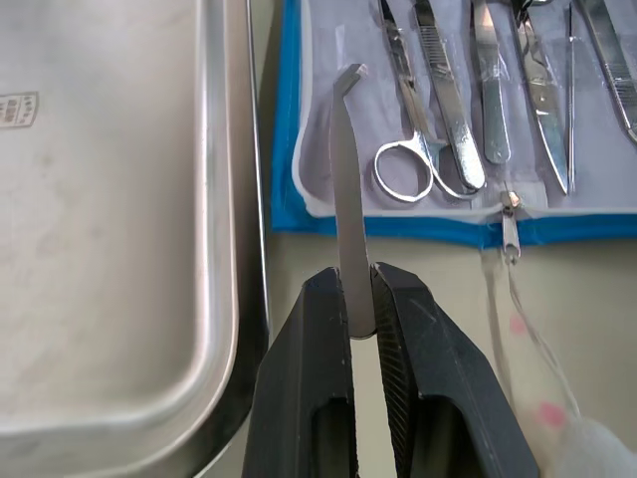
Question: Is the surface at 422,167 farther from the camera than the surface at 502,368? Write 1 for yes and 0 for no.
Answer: 1

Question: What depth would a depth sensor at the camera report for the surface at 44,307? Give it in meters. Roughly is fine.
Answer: Roughly 0.15 m.

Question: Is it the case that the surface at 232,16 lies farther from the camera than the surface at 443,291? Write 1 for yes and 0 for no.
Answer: 1

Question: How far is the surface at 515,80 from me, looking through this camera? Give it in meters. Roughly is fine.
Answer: 0.17 m.

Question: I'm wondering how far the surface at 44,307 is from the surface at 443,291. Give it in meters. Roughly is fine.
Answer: I get 0.15 m.

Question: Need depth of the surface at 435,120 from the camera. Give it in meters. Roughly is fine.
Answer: About 0.17 m from the camera.

